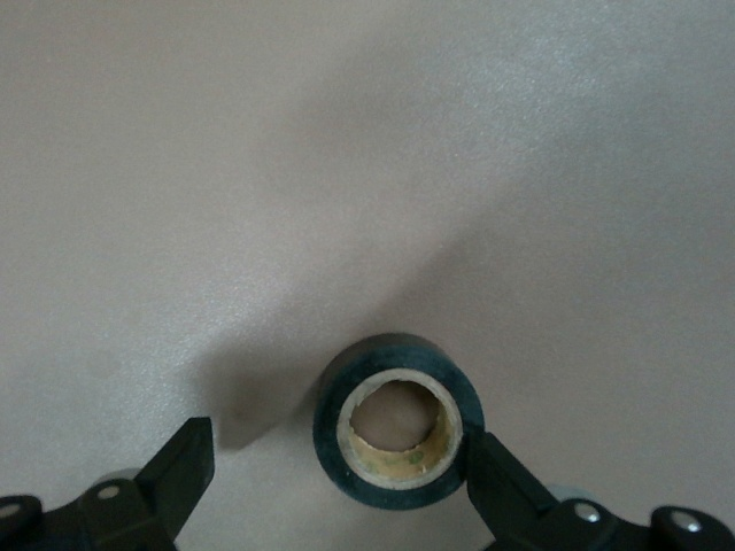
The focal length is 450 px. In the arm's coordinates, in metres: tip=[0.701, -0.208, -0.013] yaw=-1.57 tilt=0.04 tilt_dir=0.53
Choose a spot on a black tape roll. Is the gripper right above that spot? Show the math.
Black tape roll: at (409, 479)
Where the gripper would land: (343, 448)
Gap right in the picture ≈ 0.022 m
Gap up in the picture ≈ 0.003 m
Picture right, in the arm's axes = (cos(yaw), sin(yaw)) = (cos(-1.57), sin(-1.57)) = (0.001, -1.000)
Picture up, in the arm's axes = (-sin(yaw), cos(yaw)) = (1.000, 0.001)
Move = gap right * picture right + gap up * picture up = 0.022 * (0.001, -1.000) + 0.003 * (1.000, 0.001) = (0.003, -0.022) m
Target = tip + move = (0.701, -0.208) + (0.003, -0.022) = (0.704, -0.230) m
Length of the move = sqrt(0.003^2 + (-0.022)^2) = 0.022 m
Lined up (within 0.02 m)? 0.022 >= 0.02, so no
